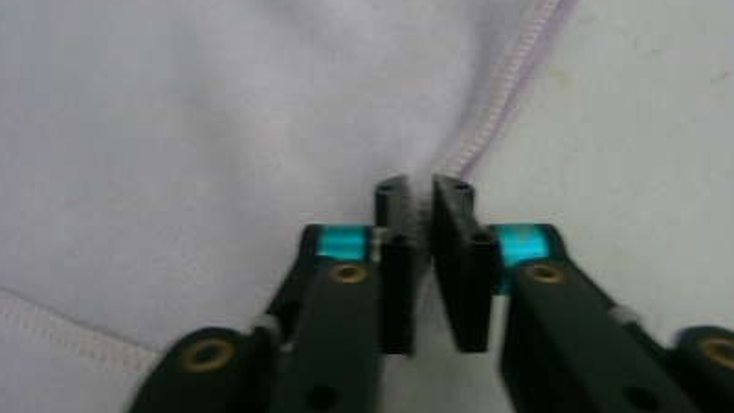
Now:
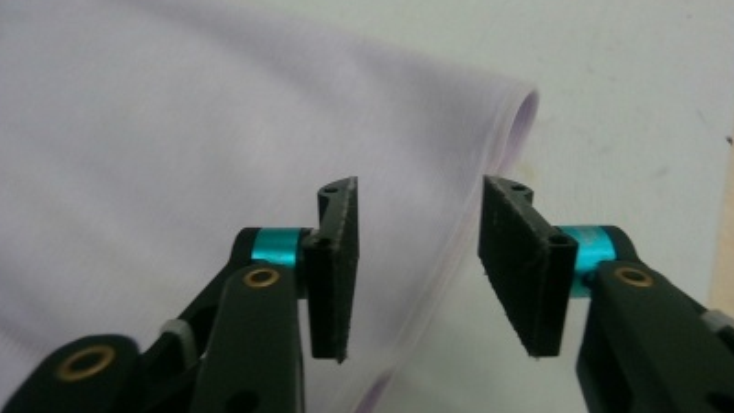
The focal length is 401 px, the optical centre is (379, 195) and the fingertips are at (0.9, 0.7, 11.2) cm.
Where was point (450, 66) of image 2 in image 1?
out of view
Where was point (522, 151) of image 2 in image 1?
[555, 54]
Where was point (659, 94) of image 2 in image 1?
out of view
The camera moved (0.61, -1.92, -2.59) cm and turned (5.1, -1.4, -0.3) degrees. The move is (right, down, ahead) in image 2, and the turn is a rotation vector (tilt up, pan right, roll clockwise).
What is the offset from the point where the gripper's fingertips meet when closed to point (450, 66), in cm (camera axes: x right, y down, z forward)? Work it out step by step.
Same point in image 1: out of view, so can't triangulate
Depth ≈ 19.8 cm
Right of the camera = (x − centre x) × depth ÷ focal length = (450 − 379) × 19.8 ÷ 401 = 3.5 cm
Down from the camera = (y − centre y) × depth ÷ focal length = (66 − 195) × 19.8 ÷ 401 = -6.4 cm
From the fingertips = (right, down, depth) − fingertips = (3.5, -6.4, 19.8) − (0.9, 0.7, 11.2) = (2.6, -7.1, 8.6) cm
Is that point where the fingertips would close? no
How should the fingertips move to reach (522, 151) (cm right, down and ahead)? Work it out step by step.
Same point in image 1: (555, 54)
Lens distortion: small
With the camera's turn undone = (555, 54) rotated by (-5.1, 1.4, 0.3) degrees = (563, 93)
Disparity in y = 93 − 151 = -58 px
Pixels from centre = 93 − 195 = -102 px
Depth = (focal length × move down − pixels from centre × move ahead) ÷ disparity = (401 × (-1.92) − (-102) × (-2.59)) ÷ (-58) = (-769.92 − 264.18) ÷ (-58) = -1034.1 ÷ (-58) = 17.8 cm
Right of the camera = (x − centre x) × depth ÷ focal length = (522 − 379) × 17.8 ÷ 401 = 6.3 cm
Down from the camera = (y − centre y) × depth ÷ focal length = (151 − 195) × 17.8 ÷ 401 = -2.0 cm
From the fingertips = (right, down, depth) − fingertips = (6.3, -2.0, 17.8) − (0.9, 0.7, 11.2) = (5.4, -2.7, 6.6) cm
Is that point where the fingertips would close? no
